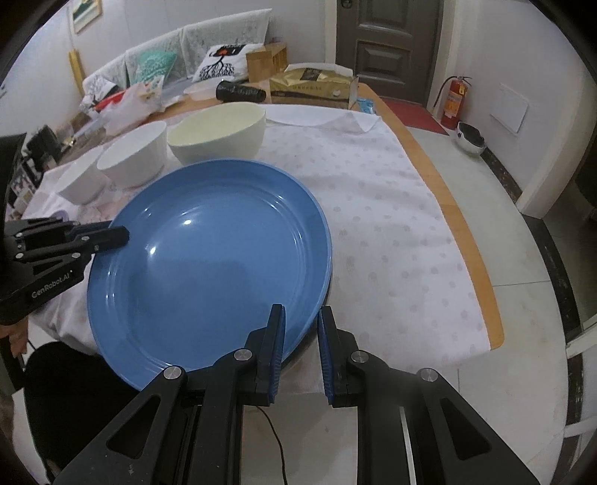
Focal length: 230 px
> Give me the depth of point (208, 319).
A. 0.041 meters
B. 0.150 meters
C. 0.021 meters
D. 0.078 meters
B
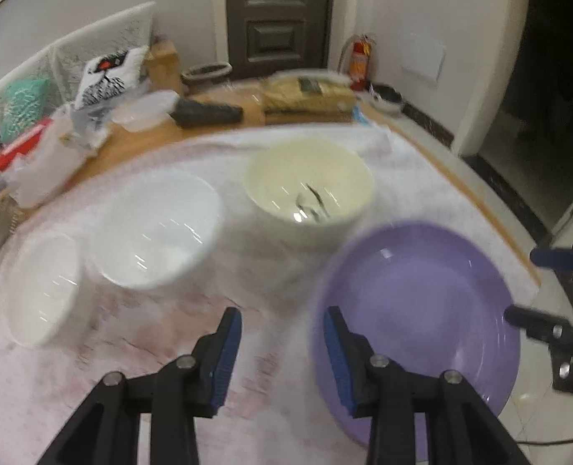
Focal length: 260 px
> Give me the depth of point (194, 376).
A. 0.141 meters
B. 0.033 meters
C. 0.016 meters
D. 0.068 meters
D
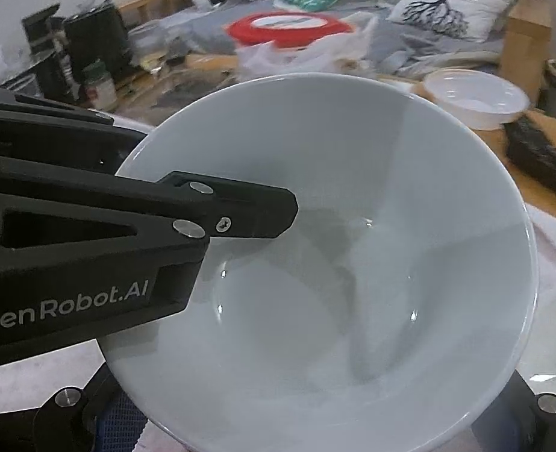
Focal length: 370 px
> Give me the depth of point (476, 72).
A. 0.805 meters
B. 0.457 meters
B
